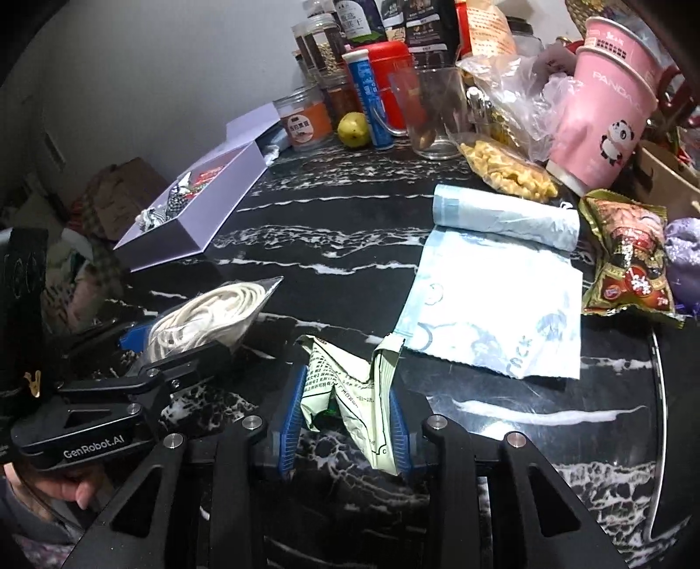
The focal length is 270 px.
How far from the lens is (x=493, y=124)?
0.196 metres

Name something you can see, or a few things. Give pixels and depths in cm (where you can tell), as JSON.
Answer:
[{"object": "crumpled pale green printed packet", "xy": [350, 385], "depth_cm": 10.4}, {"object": "pink panda cup", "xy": [608, 101]}, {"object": "snack packet", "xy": [630, 258]}]

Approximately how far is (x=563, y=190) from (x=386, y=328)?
0.190 meters

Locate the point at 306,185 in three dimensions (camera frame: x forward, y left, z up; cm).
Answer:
(32.1, 5.0, 14.5)

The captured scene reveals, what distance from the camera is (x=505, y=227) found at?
6.20 inches

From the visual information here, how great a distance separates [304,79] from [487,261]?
633mm

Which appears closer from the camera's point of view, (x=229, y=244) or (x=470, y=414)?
(x=470, y=414)

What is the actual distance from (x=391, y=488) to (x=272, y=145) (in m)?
0.552

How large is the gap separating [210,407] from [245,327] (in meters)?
0.072

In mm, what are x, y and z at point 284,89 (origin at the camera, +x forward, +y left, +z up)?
(518, 154, 531)

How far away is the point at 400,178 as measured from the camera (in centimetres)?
26.4

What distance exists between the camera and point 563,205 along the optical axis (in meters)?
0.153

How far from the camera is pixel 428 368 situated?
13.5 cm

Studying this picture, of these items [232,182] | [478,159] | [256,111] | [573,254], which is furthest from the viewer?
[256,111]

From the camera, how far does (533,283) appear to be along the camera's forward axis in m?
0.138

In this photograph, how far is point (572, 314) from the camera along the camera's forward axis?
11.1 cm

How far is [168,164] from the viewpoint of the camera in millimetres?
808

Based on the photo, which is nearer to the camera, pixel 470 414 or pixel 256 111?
pixel 470 414
